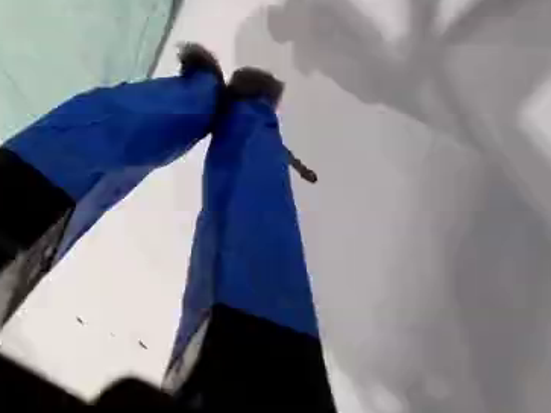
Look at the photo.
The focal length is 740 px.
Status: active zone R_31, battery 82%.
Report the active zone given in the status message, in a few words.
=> Zone R_31
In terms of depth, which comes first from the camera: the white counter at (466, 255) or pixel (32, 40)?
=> the white counter at (466, 255)
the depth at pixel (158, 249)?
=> 21.9cm
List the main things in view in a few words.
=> Blue and black gripper fingers, white surface, pale green item, grey shadows
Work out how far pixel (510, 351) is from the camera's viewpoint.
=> 15.2cm
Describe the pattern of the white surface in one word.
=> Plain
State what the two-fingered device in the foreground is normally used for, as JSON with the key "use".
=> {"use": "grasping and moving objects"}
